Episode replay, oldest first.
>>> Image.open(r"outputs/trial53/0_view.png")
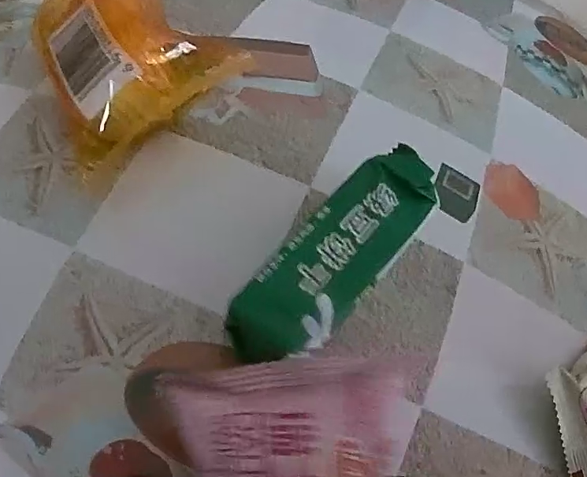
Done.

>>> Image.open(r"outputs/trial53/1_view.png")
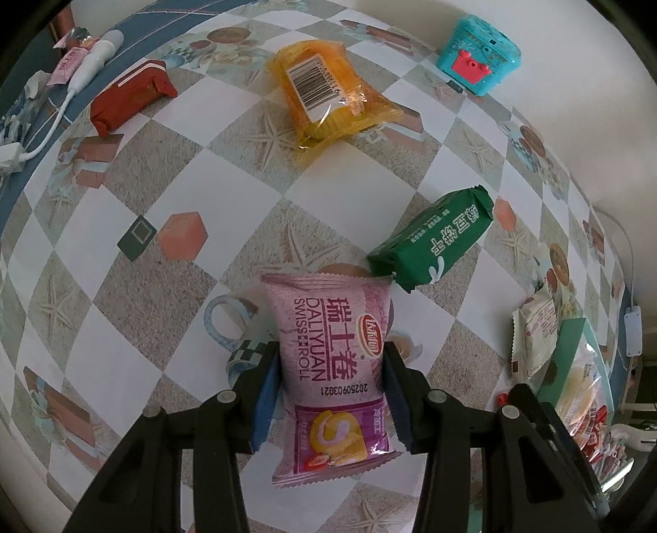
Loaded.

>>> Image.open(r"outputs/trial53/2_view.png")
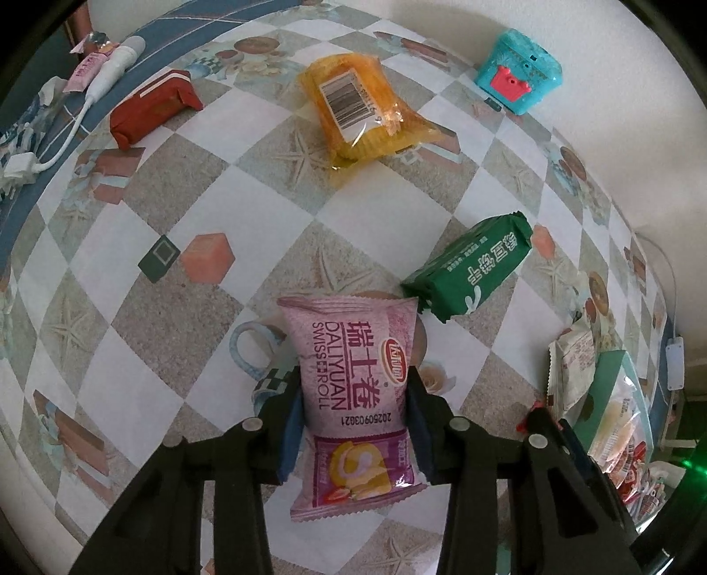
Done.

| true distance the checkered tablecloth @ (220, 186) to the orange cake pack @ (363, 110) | 9.2 centimeters |
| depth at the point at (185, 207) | 13.1 centimeters |
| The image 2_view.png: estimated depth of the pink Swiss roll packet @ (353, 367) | 9.9 centimeters |
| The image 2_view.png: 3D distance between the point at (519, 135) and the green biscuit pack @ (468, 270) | 22.5 centimeters |
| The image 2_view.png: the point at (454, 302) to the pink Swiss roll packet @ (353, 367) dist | 5.1 centimeters |
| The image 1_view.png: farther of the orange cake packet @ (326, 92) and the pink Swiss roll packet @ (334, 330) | The orange cake packet |
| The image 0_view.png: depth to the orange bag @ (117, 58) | 14.6 centimeters |
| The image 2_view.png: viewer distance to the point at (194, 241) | 12.9 centimeters |
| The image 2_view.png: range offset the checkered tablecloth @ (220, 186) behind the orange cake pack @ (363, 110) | 2.2 centimeters |
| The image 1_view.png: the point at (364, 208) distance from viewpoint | 15.3 centimeters |
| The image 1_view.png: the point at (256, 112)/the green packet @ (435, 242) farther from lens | The point at (256, 112) |
